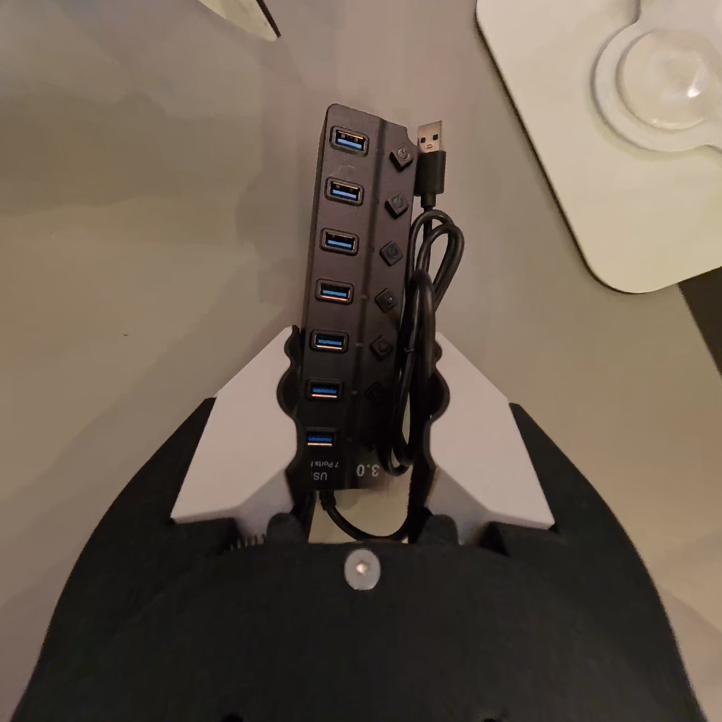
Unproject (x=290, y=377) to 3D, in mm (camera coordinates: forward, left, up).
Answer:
(103, 24, -6)

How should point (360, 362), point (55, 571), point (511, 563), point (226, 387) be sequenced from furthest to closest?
point (55, 571), point (360, 362), point (226, 387), point (511, 563)

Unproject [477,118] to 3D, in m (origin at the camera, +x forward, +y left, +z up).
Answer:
(0.193, -0.074, 0.154)

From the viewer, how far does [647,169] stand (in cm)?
18.2

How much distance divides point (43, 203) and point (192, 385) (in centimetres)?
15.8

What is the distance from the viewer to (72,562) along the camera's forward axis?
0.18 meters

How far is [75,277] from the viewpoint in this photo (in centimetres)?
19.3

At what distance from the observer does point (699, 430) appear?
6.77 inches

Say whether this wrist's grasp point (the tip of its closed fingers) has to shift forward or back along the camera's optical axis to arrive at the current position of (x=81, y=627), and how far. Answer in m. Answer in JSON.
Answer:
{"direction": "back", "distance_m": 0.106}

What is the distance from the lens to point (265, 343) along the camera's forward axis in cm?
18.6

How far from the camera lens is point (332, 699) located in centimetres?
3.8

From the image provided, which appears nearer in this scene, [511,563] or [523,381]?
[511,563]

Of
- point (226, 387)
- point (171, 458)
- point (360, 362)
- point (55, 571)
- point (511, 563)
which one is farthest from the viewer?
point (55, 571)

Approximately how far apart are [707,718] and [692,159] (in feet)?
1.01

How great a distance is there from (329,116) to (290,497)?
0.15 metres

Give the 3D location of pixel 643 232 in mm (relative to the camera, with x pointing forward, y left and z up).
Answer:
(179, -167, 76)

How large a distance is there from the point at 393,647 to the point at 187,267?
0.21 m

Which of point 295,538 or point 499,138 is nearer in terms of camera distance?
point 295,538

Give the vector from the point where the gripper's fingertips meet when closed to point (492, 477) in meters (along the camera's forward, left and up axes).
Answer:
(-0.084, -0.030, -0.041)

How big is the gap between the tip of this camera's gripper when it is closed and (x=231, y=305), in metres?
0.09

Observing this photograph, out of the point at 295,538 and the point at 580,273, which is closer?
the point at 295,538

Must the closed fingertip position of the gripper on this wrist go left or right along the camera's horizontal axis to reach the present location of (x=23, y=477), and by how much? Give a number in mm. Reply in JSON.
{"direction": "left", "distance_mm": 204}

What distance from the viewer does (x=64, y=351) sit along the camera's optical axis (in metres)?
0.19

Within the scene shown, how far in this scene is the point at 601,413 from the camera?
0.574 ft

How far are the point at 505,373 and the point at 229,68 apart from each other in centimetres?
26.7

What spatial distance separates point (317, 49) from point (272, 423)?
0.25 m

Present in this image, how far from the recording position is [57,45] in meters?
0.21
